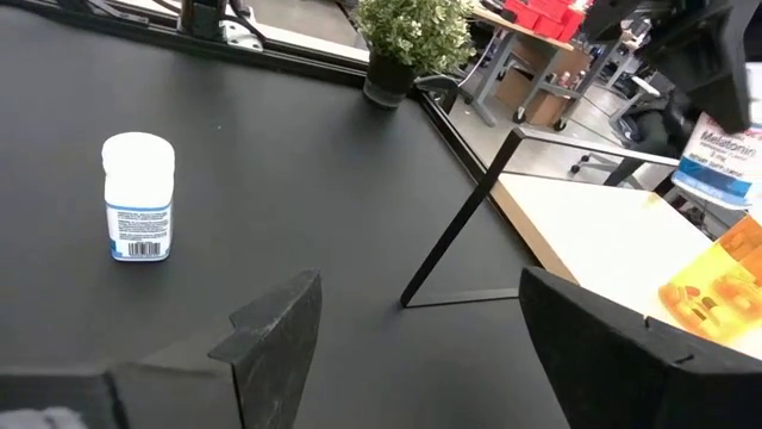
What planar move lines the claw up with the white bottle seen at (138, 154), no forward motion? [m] left 0.164 meters, up 0.008 meters
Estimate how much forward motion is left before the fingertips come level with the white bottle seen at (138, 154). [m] approx. 0.142 meters
